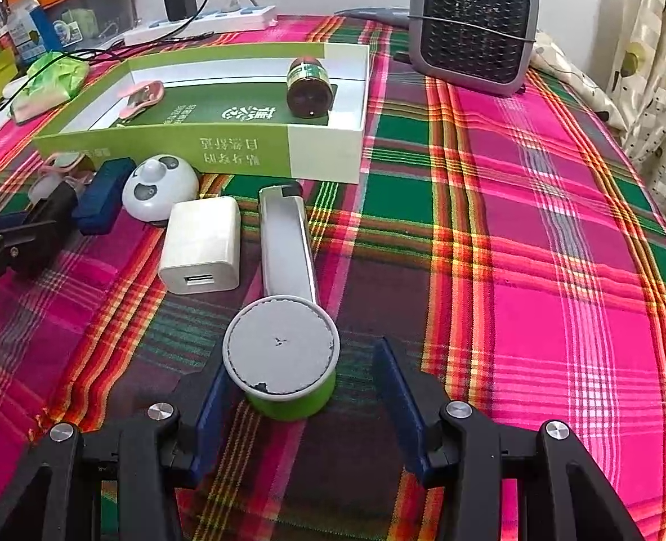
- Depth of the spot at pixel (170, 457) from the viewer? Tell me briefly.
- Depth: 0.065 meters.
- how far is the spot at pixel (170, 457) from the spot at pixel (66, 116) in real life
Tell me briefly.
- Looks like 0.284 meters.
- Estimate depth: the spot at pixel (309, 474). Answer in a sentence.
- The depth is 0.102 meters.
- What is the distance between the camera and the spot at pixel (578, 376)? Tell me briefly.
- Depth: 0.121 meters.
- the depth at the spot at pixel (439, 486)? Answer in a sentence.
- The camera is 0.069 meters from the spot at pixel (439, 486).
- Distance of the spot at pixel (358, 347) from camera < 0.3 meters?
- Yes
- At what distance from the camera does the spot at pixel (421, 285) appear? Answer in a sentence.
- Its depth is about 0.149 meters.
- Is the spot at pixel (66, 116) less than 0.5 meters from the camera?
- Yes
